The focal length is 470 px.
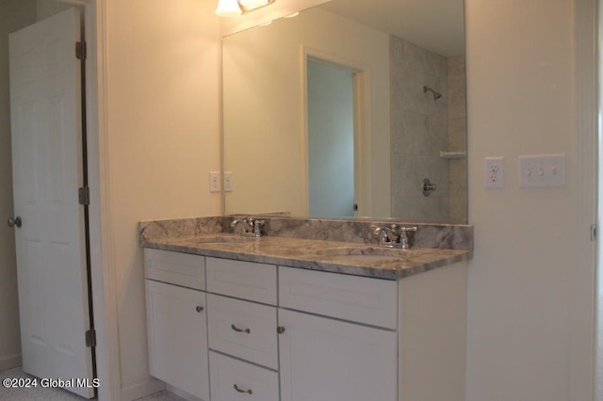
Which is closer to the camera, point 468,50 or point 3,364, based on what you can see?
point 468,50

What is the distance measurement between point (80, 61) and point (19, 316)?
1605 mm

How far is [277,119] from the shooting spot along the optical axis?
2572mm

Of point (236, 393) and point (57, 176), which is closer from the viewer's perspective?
point (236, 393)

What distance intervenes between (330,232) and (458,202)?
64 centimetres

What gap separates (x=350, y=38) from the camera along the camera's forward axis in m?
2.21

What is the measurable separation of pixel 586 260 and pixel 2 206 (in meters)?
2.99

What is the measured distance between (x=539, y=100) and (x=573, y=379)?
971 mm

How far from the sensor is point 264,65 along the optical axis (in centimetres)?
259

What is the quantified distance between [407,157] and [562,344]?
0.90m

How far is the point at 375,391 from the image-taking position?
1471 mm

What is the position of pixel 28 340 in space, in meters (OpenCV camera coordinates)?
(-1.53, 0.78, 2.63)

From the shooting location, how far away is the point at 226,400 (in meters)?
1.97

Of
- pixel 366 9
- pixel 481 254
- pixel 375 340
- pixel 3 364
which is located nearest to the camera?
pixel 375 340

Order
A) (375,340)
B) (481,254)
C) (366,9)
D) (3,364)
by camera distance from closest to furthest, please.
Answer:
(375,340)
(481,254)
(366,9)
(3,364)

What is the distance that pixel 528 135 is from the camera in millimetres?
1665

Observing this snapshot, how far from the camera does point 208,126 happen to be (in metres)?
2.63

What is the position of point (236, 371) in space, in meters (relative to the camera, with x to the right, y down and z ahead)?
(-0.27, 0.70, 1.92)

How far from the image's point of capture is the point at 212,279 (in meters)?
2.01

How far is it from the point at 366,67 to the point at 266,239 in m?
0.97

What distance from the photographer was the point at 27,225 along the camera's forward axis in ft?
8.44

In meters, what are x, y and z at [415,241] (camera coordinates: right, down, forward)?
(0.47, 0.17, 1.94)
